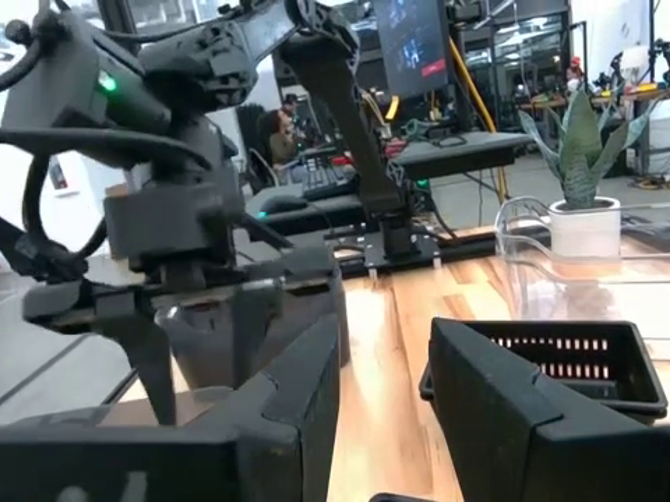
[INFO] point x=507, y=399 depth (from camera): 67 mm
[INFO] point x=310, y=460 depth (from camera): 68 mm
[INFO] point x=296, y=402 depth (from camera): 65 mm
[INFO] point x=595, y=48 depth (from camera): 4110 mm
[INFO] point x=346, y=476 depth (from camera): 344 mm
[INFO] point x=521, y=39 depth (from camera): 4233 mm
